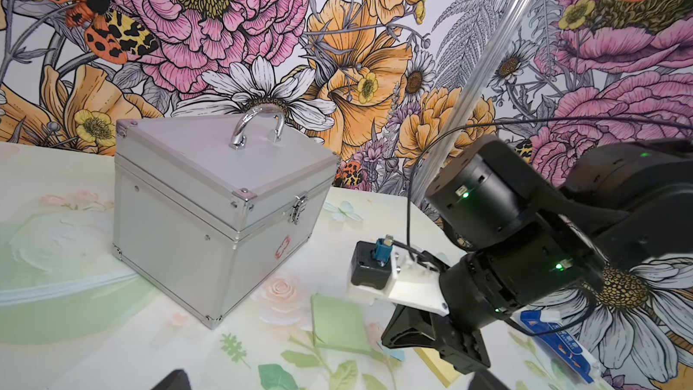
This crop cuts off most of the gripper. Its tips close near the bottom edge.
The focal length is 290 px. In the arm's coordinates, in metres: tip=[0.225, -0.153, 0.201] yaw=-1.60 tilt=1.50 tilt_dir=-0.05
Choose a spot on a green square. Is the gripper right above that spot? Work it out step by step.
Green square: at (340, 332)
Where the gripper would land: below the image
Error right in the image ≈ 0.091 m
Error up in the image ≈ 0.207 m
Image right, in the arm's axes = (cos(yaw), sin(yaw)) = (cos(-1.60), sin(-1.60)) = (-0.029, -1.000)
Image up, in the arm's axes = (-sin(yaw), cos(yaw)) = (1.000, -0.029)
Move = error right · image right + error up · image up = 0.091 · (-0.029, -1.000) + 0.207 · (1.000, -0.029) = (0.204, -0.097) m
Target = tip + move = (0.225, -0.153) + (0.204, -0.097) = (0.429, -0.250) m
Length of the move = √(0.204² + (-0.097)²) = 0.226 m
Lined up (within 0.02 m)? 0.226 ≥ 0.02, so no
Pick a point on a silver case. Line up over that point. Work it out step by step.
Silver case: at (202, 235)
Where the gripper would land: below the image
Error right in the image ≈ -0.095 m
Error up in the image ≈ 0.178 m
Image right, in the arm's axes = (cos(yaw), sin(yaw)) = (cos(-1.60), sin(-1.60)) = (-0.029, -1.000)
Image up, in the arm's axes = (-sin(yaw), cos(yaw)) = (1.000, -0.029)
Move = error right · image right + error up · image up = -0.095 · (-0.029, -1.000) + 0.178 · (1.000, -0.029) = (0.181, 0.090) m
Target = tip + move = (0.225, -0.153) + (0.181, 0.090) = (0.406, -0.063) m
Length of the move = √(0.181² + 0.090²) = 0.202 m
Already lined up (within 0.02 m)? 0.202 ≥ 0.02, so no
